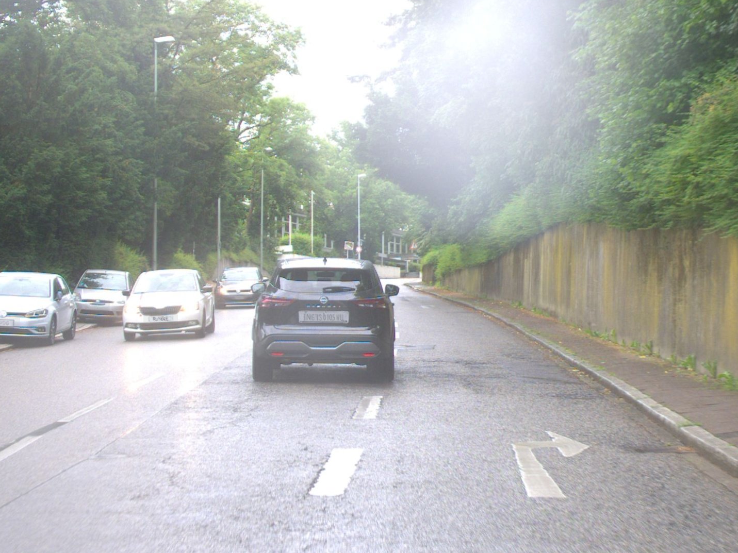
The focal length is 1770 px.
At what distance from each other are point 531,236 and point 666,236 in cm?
2696

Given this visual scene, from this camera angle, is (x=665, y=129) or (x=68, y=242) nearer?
(x=665, y=129)

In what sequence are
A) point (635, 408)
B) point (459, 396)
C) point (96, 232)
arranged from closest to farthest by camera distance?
point (635, 408) → point (459, 396) → point (96, 232)

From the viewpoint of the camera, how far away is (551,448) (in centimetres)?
1479

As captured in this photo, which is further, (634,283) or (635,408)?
(634,283)

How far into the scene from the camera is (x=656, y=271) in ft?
93.6

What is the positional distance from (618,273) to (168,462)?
22.1 metres

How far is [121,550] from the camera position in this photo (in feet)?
31.0

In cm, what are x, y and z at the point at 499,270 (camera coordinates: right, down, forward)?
(534, -25, 7182)

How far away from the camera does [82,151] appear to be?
1920 inches

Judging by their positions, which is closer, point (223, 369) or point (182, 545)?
point (182, 545)

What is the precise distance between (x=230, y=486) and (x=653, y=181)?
11756mm

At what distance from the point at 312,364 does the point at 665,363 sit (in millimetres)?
6023

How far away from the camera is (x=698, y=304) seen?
78.7 ft

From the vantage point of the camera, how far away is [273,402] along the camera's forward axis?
19254mm

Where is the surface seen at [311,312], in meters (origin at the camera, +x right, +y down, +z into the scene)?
(-0.70, 0.44, 21.70)

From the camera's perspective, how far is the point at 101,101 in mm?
49784

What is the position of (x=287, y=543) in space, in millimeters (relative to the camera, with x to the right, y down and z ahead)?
(-445, 1451, 9670)

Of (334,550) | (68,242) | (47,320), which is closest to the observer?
(334,550)

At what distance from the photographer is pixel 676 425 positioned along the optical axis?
1656 centimetres

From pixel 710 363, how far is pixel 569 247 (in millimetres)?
22989

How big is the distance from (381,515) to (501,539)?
110 centimetres

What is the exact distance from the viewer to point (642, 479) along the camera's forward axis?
41.3ft
